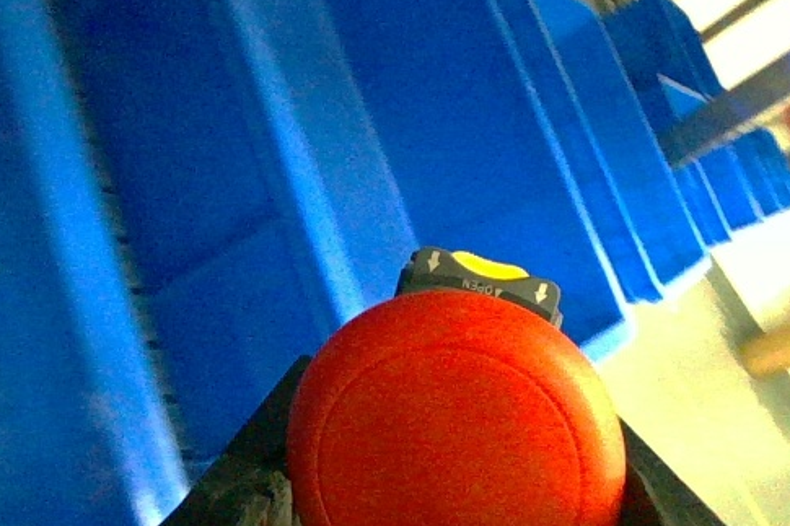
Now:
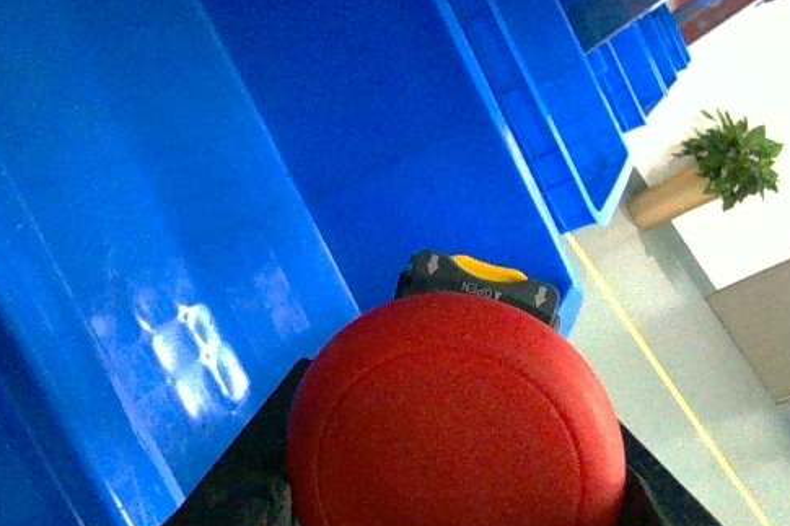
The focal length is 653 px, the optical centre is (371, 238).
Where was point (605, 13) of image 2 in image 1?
[694, 133]
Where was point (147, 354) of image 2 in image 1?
hidden
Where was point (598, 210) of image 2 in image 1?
[663, 285]
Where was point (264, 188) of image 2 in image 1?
[389, 228]
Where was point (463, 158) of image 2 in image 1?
[543, 216]
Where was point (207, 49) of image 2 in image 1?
[359, 126]
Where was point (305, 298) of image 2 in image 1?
hidden
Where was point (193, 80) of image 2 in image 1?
[347, 145]
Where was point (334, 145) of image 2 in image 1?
[445, 202]
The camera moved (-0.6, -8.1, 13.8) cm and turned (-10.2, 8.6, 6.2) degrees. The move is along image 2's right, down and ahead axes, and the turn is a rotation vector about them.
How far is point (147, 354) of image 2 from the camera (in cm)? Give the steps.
Match in image 1: hidden, so can't triangulate
Depth by eye ≈ 35.2 cm
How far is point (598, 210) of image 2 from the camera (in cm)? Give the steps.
Match in image 1: (663, 285)
Lens distortion: small
With the camera's turn undone = (663, 285) rotated by (10.2, -8.6, -6.2) degrees = (551, 144)
Shift in y = 144 - 210 = -66 px
Pixels from centre = 144 - 238 = -94 px
Depth = (focal length * move down - pixels from centre * move ahead) / shift = (653 * (-8.1) - (-94) * 13.8) / (-66) = (-5289.3 - (-1297.2)) / (-66) = -3992.1 / (-66) = 60.5 cm
